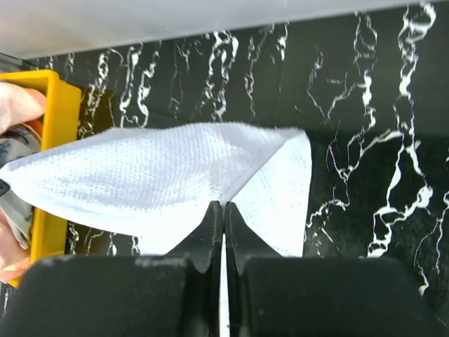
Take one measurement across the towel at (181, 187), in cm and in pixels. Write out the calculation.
Real span ≈ 28.8 cm
Edges: (9, 185), (308, 190)
Span in pixels = √((308 − 9)² + (190 − 185)²) = 299 px
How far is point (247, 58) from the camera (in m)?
0.343
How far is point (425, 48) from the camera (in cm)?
25.7
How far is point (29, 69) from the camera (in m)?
0.581
